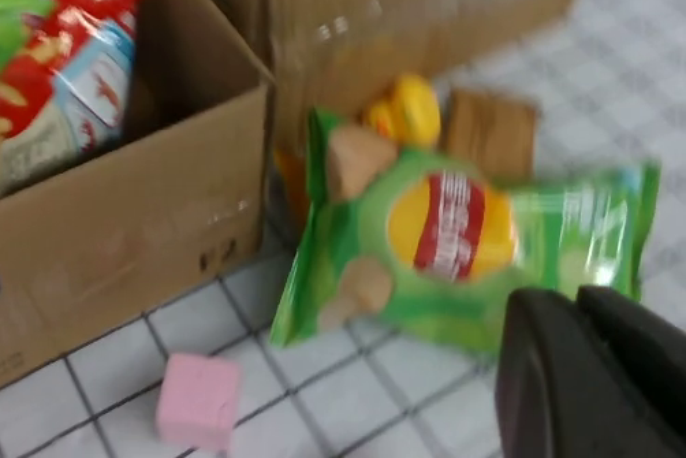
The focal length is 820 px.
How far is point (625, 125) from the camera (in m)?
0.56
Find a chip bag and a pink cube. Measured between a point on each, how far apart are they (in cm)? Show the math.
Chip bag: pixel (414, 242), depth ≈ 41.0 cm
Pink cube: pixel (201, 386), depth ≈ 41.0 cm
Gap in the image plane ≈ 12.7 cm
Depth gap = 41.0 − 41.0 = 0.0 cm
Distance = √(gap in the image plane² + depth gap²) = √(12.7² + 0.0²) = 12.7 cm
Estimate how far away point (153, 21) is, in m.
0.51
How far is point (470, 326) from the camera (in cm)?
42.8
